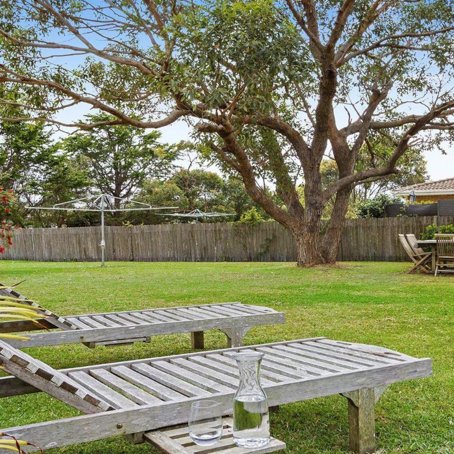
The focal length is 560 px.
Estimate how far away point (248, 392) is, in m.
2.252
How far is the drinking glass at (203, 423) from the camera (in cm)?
224.4
